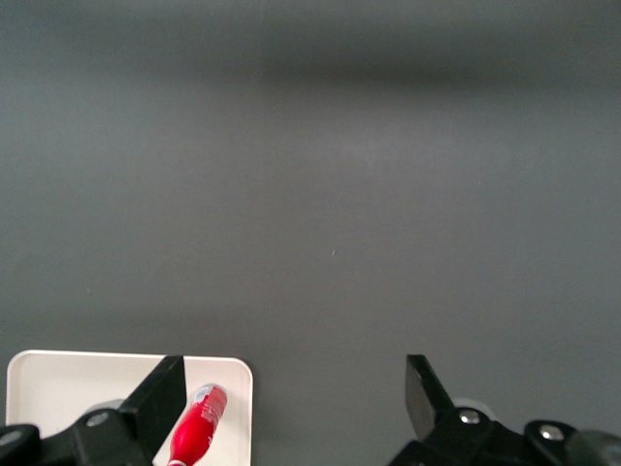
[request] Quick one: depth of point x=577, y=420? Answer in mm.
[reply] Roughly 615 mm.
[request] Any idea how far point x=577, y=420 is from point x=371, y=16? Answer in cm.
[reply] About 72.9 cm apart.
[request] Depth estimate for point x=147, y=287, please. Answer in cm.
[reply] Roughly 56.7 cm.
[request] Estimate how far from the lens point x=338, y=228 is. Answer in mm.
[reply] Somewhere near 574 mm.
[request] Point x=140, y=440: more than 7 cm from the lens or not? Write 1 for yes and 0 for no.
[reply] 1
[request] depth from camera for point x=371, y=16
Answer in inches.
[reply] 21.7 in, roughly.
